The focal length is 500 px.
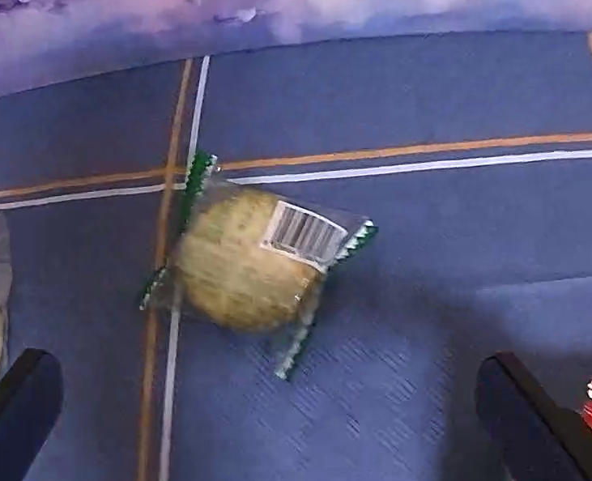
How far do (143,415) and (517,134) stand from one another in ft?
0.621

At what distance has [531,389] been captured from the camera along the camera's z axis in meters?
0.088

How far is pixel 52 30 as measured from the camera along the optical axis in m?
0.218

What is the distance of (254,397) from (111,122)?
0.499 ft

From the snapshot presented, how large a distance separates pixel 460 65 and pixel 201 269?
14.2 centimetres

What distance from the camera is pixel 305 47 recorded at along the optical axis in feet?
0.734

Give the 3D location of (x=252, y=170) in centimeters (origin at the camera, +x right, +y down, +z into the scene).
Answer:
(-1.8, -2.9, 20.8)

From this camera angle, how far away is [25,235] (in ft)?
0.732

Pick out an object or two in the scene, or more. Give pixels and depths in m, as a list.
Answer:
- green-edged cake packet (251, 265): 0.172 m

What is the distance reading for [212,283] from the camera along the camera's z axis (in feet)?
0.565

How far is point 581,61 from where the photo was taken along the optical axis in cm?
19.2

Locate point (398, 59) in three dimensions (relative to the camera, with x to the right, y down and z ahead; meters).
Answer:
(0.047, -0.081, 0.212)

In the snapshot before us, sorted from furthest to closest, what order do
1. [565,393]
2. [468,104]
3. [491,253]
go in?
[468,104]
[491,253]
[565,393]

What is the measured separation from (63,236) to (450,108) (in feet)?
0.607

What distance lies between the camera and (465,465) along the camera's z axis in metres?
0.155

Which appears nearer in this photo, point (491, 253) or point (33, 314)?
point (491, 253)

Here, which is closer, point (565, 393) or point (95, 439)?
point (565, 393)

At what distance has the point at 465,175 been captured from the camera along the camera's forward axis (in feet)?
0.617
